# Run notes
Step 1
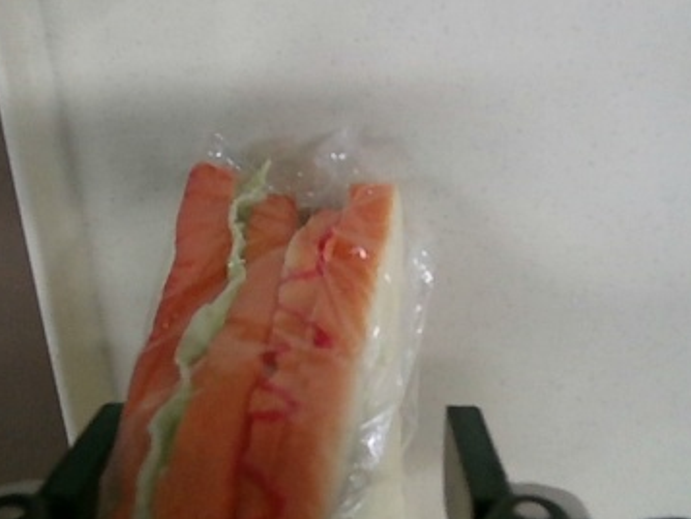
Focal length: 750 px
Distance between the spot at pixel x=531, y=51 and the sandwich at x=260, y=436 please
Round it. 5 inches.
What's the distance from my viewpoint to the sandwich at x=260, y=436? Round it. 5 inches.
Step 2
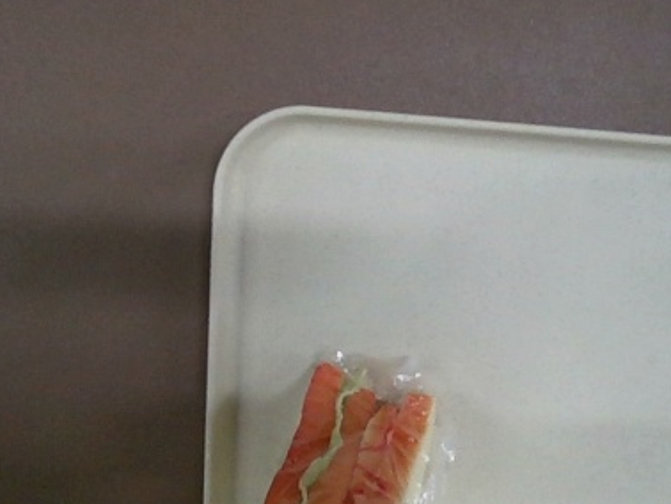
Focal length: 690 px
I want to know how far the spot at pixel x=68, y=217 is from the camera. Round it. 11 inches.
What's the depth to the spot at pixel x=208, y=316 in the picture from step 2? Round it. 11 inches.
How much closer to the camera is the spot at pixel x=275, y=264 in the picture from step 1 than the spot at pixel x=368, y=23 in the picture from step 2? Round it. 4 inches.
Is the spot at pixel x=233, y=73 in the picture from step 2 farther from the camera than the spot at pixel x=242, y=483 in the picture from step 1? Yes.
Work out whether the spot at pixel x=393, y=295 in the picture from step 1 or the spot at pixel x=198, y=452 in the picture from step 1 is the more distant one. The spot at pixel x=393, y=295 in the picture from step 1.
